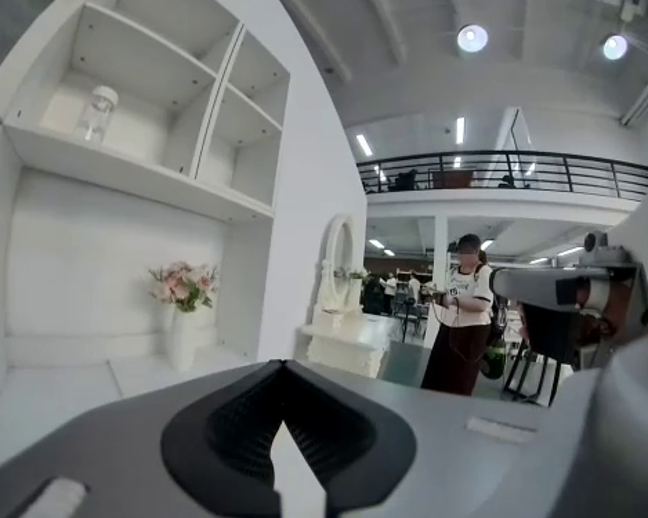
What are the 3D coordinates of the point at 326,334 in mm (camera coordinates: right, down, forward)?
(25, 434, 1161)

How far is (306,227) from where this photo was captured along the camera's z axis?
49.63 inches

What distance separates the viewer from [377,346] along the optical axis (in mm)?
1080

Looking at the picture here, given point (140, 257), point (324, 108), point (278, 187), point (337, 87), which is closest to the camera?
point (140, 257)

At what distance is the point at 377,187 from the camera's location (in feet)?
14.557

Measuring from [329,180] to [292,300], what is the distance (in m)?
0.936

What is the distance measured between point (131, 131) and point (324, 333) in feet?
4.119

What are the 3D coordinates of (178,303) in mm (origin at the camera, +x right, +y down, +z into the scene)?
(-362, 114, 437)

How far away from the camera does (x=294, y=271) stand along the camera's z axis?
117.8 cm

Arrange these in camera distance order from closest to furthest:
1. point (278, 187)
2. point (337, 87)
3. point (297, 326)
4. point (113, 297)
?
point (113, 297), point (278, 187), point (297, 326), point (337, 87)

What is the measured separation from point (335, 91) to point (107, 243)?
557.4cm

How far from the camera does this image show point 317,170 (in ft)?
4.430

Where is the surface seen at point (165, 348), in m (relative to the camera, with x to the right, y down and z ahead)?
(-0.497, 0.295, 0.511)

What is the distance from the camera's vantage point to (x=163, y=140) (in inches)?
18.70

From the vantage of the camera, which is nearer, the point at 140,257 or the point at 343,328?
the point at 140,257

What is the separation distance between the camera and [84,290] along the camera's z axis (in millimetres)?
313

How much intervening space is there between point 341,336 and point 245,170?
0.979 meters

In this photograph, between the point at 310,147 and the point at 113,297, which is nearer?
the point at 113,297

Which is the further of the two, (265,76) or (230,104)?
(265,76)

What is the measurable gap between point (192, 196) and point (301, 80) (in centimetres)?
125.1

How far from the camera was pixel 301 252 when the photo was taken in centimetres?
123.3

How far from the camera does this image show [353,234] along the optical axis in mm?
1820

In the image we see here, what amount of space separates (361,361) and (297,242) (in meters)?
0.746
